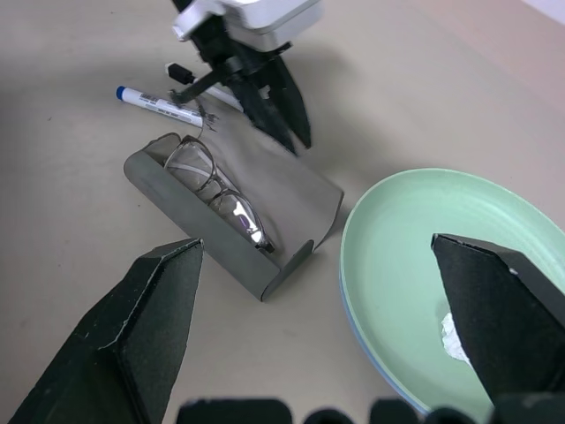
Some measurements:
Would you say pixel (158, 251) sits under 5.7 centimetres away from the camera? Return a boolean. false
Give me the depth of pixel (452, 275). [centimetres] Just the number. 8.9
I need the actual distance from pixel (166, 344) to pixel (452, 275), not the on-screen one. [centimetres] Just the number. 7.2
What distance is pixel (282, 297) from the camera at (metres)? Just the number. 0.219
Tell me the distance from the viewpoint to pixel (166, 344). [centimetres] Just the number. 7.5
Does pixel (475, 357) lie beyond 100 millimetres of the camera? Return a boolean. false
